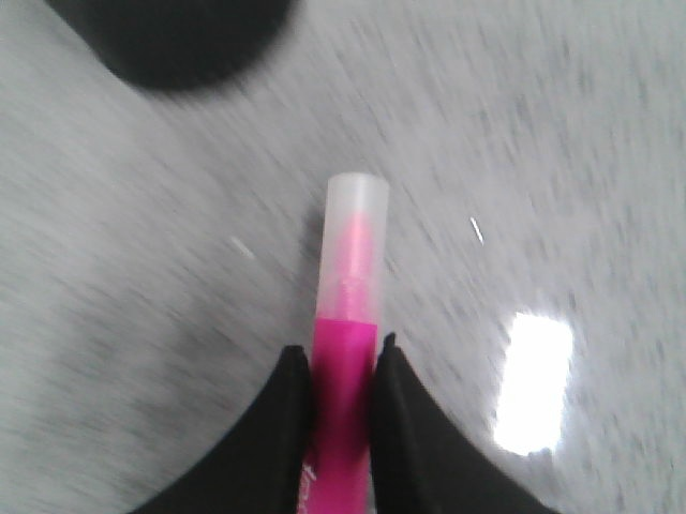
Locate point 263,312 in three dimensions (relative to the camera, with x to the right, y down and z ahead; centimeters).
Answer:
(-2.7, 2.5, 17.6)

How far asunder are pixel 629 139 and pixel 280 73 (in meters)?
0.120

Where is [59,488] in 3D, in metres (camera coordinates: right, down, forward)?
(-0.091, 0.081, 0.171)

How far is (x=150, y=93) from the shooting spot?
0.632ft

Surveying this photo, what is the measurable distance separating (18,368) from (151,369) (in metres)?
0.047

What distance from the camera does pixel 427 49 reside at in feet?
0.614

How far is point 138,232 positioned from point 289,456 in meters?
0.131

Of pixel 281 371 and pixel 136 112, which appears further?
pixel 136 112

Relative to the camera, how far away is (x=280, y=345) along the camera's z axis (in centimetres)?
17.3

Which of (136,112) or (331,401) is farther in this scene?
(136,112)

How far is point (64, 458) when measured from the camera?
0.173m

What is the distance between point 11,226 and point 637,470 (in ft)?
0.722

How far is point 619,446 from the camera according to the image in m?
0.157

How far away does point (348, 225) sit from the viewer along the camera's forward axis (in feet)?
0.407

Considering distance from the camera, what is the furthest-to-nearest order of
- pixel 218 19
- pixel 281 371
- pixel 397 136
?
pixel 397 136 > pixel 218 19 > pixel 281 371

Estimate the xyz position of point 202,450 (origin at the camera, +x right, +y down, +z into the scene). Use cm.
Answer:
(-4.5, 6.8, 16.9)

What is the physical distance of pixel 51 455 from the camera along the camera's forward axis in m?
0.173

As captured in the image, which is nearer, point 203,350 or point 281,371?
point 281,371

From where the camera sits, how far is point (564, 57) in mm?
181

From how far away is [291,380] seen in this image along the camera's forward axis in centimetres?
9.5

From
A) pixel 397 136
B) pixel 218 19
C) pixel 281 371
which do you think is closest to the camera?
pixel 281 371

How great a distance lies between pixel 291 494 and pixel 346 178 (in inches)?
3.14

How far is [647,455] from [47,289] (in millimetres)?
199
